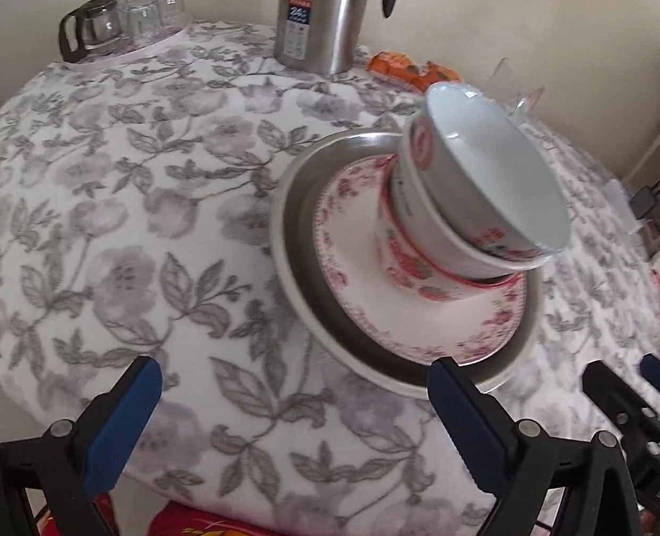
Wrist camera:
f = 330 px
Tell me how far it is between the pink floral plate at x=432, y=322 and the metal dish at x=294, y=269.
About 11.5 centimetres
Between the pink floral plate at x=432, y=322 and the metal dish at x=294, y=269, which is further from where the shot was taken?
The pink floral plate
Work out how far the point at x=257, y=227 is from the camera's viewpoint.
About 28.0 centimetres
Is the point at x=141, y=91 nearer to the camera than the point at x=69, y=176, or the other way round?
The point at x=69, y=176
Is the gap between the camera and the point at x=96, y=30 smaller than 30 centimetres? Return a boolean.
False
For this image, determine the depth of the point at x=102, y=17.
About 34.0 centimetres
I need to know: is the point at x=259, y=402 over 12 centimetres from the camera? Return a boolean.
True
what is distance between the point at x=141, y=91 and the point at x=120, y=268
About 29.0 centimetres
